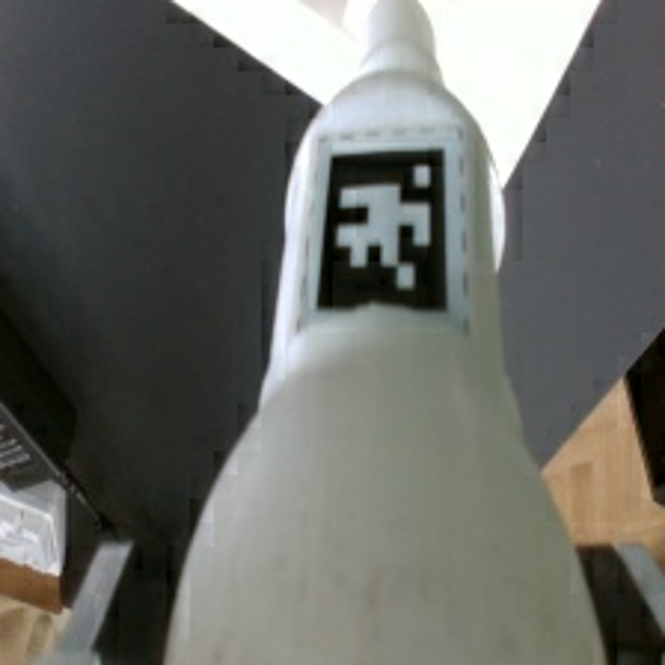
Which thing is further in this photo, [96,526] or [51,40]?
[96,526]

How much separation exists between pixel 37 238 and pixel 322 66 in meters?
0.204

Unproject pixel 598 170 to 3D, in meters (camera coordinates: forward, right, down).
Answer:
(0.248, 0.137, -0.046)

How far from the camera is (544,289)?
0.286 meters

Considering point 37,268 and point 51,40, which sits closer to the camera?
point 51,40

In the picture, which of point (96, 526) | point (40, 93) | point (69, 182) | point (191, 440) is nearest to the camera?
point (40, 93)

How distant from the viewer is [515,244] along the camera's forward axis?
272mm

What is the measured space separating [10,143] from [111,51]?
0.076 metres

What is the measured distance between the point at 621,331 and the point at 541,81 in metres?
0.152

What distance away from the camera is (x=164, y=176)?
266 mm

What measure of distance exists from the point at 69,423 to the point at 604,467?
1.408 metres

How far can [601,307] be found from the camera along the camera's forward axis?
0.949 feet

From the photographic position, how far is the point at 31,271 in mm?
303

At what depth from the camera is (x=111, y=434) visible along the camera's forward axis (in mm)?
380

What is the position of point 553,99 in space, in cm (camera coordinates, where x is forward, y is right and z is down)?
(23.2, 10.6, -6.3)

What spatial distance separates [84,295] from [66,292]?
0.037ft

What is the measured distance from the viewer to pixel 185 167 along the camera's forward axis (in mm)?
263

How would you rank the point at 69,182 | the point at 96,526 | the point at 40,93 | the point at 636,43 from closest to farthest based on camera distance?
the point at 636,43 → the point at 40,93 → the point at 69,182 → the point at 96,526

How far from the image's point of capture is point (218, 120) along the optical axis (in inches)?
9.75

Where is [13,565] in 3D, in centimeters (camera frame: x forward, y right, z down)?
(44.9, -31.0, 12.8)

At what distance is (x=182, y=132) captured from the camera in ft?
0.828

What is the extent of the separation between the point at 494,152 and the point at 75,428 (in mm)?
338

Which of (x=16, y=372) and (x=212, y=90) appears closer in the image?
(x=212, y=90)
